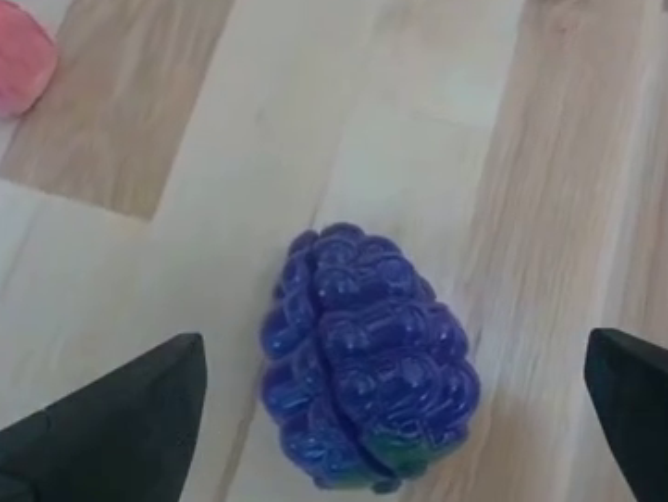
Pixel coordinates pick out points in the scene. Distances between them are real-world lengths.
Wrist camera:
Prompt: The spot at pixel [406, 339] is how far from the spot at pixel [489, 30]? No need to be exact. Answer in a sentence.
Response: The direct distance between the spot at pixel [489, 30] and the spot at pixel [406, 339] works out to 4 inches.

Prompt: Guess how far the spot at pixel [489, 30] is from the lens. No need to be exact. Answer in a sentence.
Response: The distance between the lens and the spot at pixel [489, 30] is 7 inches.

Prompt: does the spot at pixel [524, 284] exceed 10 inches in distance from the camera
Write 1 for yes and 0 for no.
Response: 0

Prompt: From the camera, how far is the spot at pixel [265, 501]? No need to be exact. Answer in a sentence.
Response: The scene depth at the spot at pixel [265, 501] is 6 inches.

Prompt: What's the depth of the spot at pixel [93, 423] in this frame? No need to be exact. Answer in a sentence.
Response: The depth of the spot at pixel [93, 423] is 3 inches.

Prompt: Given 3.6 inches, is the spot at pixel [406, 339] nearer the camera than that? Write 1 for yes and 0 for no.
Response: 0

